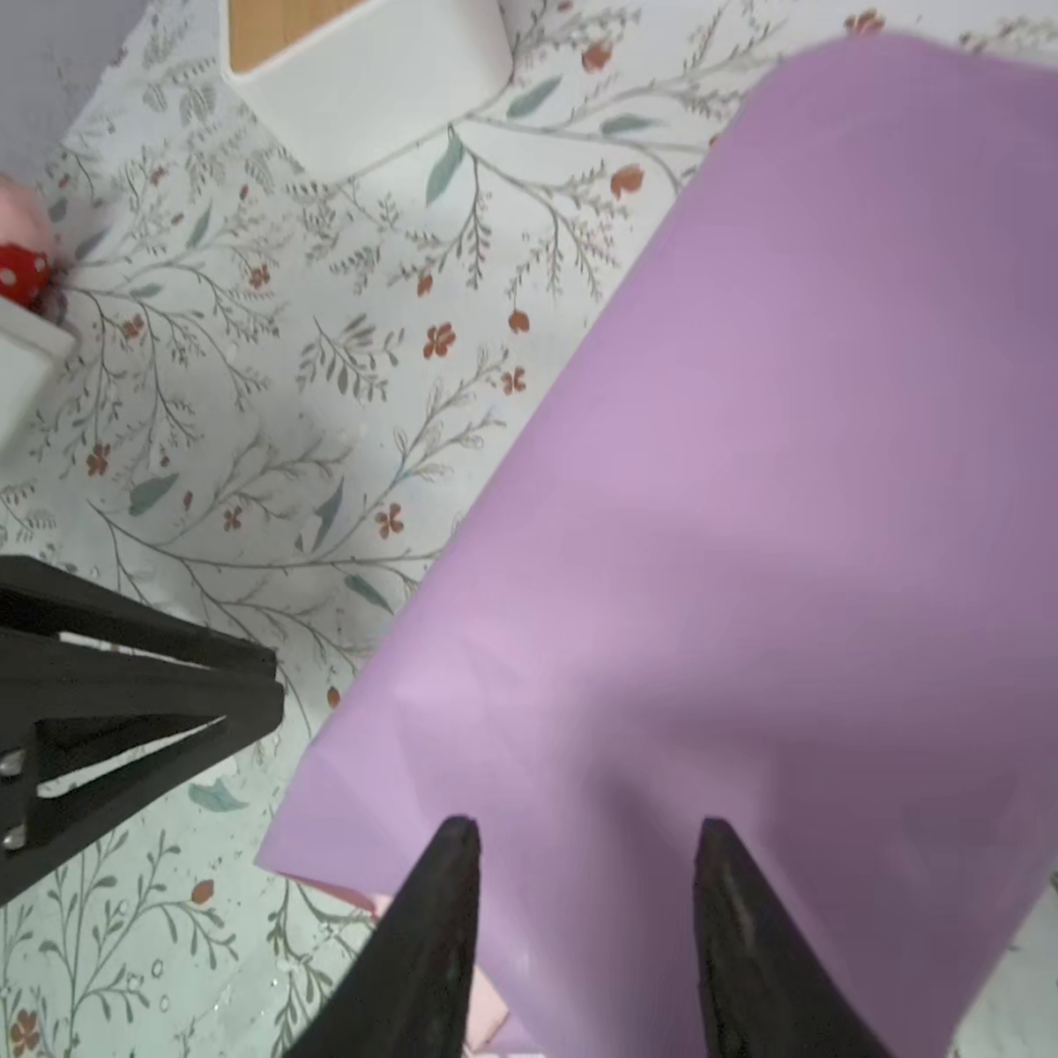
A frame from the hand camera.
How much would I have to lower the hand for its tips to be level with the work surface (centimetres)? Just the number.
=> 10.3
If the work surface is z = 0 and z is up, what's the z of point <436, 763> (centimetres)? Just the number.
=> 7.6
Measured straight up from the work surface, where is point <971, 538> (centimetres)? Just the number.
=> 7.6
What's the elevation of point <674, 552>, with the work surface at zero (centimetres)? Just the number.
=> 7.7
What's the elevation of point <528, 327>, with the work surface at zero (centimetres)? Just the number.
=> 0.0
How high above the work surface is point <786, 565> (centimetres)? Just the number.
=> 7.6
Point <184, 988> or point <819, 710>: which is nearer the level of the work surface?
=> point <184, 988>
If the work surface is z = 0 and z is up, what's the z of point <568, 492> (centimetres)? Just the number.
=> 7.8
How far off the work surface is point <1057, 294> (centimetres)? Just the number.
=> 7.8
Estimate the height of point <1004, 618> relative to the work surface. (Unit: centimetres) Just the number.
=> 7.5
